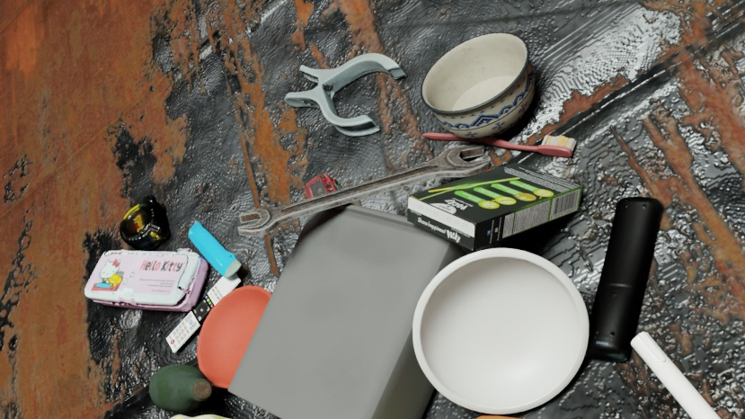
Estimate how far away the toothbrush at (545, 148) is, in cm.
85.4
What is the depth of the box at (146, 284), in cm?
107.4
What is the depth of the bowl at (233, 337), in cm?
93.8
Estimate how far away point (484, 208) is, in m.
0.74
